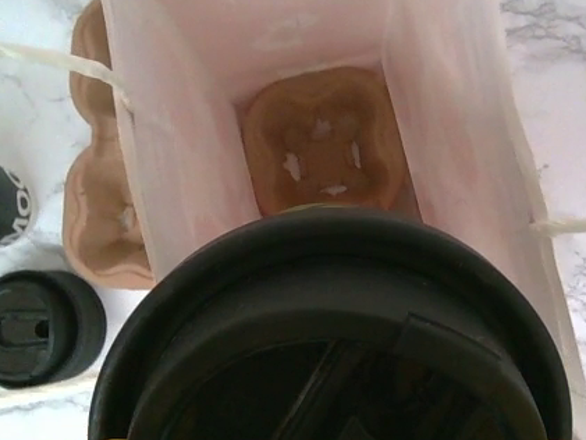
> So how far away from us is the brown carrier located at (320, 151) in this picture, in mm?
Looking through the camera, the brown carrier located at (320, 151) is about 420mm away.
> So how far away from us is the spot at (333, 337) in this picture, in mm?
Looking through the camera, the spot at (333, 337) is about 75mm away.
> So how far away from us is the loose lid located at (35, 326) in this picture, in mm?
Looking through the camera, the loose lid located at (35, 326) is about 399mm away.
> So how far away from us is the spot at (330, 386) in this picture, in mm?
Looking through the camera, the spot at (330, 386) is about 78mm away.
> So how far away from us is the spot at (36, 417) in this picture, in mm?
Looking through the camera, the spot at (36, 417) is about 442mm away.
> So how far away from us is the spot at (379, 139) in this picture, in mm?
Looking through the camera, the spot at (379, 139) is about 389mm away.
